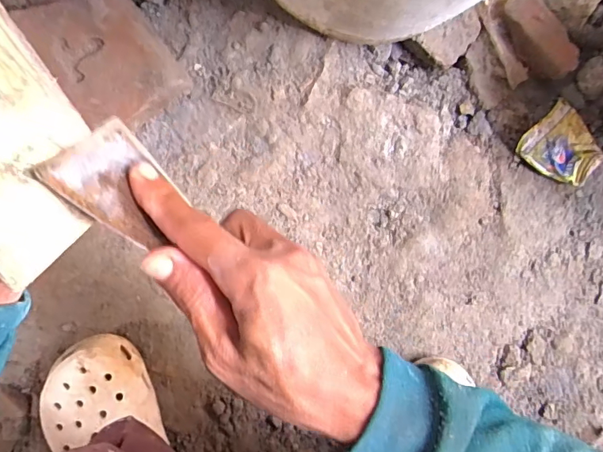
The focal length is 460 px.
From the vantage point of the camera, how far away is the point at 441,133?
496mm

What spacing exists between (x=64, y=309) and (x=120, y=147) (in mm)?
330

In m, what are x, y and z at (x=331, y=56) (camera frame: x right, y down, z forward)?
(0.031, -0.176, 0.475)

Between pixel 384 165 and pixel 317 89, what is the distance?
0.107m

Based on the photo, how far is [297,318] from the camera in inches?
8.97

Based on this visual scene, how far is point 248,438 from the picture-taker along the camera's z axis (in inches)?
20.91

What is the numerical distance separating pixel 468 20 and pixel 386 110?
128 mm

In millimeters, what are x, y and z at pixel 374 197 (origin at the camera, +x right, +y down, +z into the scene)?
(81, -31, 502)

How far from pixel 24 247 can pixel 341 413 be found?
0.172m

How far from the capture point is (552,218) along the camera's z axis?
51.3cm

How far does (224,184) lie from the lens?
492mm

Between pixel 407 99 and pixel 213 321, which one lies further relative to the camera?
pixel 407 99

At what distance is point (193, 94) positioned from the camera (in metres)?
0.490

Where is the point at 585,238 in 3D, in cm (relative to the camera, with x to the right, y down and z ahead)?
(33.7, 1.5, 52.7)

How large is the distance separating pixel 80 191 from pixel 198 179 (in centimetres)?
26.5

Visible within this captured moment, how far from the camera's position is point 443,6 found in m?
0.332

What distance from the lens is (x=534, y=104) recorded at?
19.98 inches

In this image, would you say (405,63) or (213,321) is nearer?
(213,321)

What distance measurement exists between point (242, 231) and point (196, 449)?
0.378 m

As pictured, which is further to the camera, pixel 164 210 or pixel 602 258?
pixel 602 258

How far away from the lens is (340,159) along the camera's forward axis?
19.32 inches
